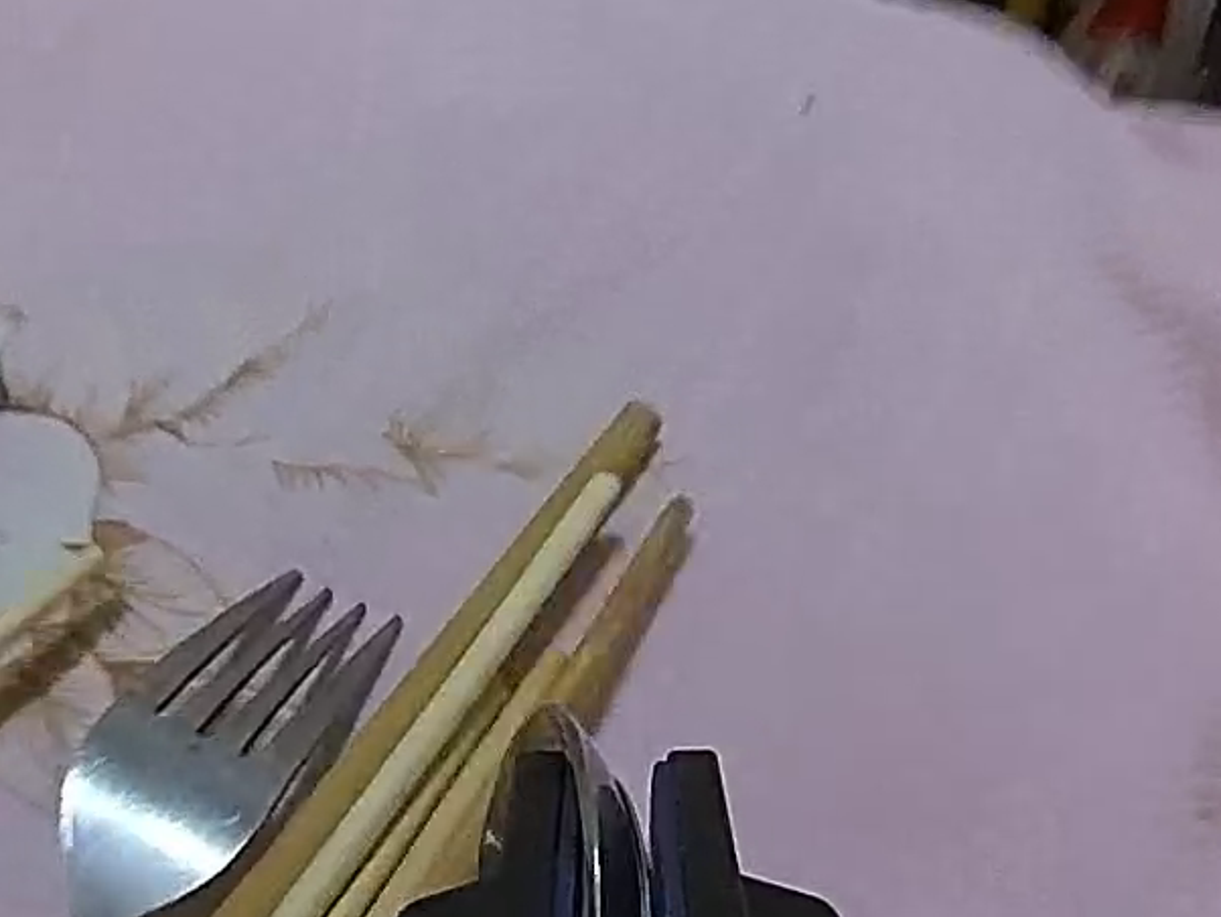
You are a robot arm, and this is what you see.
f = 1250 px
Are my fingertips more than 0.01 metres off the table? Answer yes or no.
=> yes
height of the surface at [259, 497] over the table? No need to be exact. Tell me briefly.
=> The surface at [259, 497] is 0.00 metres above the table.
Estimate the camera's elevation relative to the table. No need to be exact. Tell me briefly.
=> The camera is 0.14 metres above the table.
